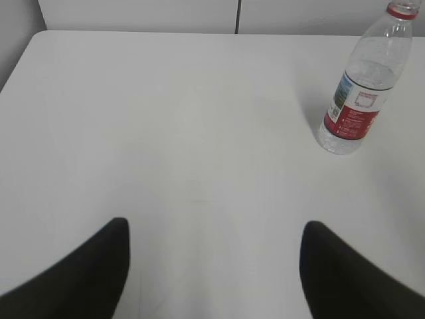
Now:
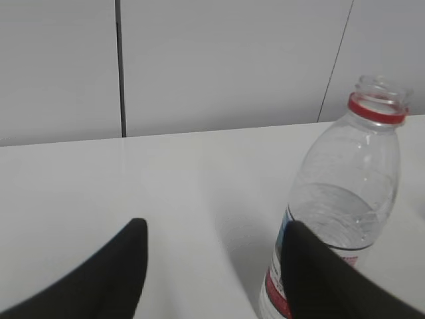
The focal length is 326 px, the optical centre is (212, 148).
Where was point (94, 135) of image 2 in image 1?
[215, 31]
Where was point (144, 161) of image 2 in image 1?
[251, 51]
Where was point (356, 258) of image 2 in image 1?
[377, 96]
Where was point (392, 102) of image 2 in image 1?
[410, 7]
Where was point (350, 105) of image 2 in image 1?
[387, 10]
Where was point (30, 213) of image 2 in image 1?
[185, 75]
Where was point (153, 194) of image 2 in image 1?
[257, 73]
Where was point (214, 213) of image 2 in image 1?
[297, 88]
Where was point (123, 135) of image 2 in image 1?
[236, 32]
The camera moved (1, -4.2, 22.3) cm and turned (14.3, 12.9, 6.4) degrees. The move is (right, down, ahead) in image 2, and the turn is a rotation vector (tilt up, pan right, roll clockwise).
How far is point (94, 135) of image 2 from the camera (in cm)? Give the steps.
Match in image 1: (215, 31)
Lens distortion: small
Corrected for the turn = (215, 31) rotated by (-14.3, -12.9, -6.4) degrees = (134, 120)
Parallax in x = 134 - 94 = 40 px
Pixels from centre = 134 - 212 = -78 px
Depth = (focal length * move right - pixels from centre * move ahead) / parallax = (326 * 1 - (-78) * 22.3) / 40 = (326 - (-1739.4)) / 40 = 2065.4 / 40 = 51.6 cm
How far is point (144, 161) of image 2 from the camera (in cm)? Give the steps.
Match in image 1: (251, 51)
Lens distortion: small
Corrected for the turn = (251, 51) rotated by (-14.3, -12.9, -6.4) degrees = (171, 136)
Parallax in x = 171 - 144 = 27 px
Pixels from centre = 171 - 212 = -41 px
Depth = (focal length * move right - pixels from centre * move ahead) / parallax = (326 * 1 - (-41) * 22.3) / 27 = (326 - (-914.3)) / 27 = 1240.3 / 27 = 45.9 cm
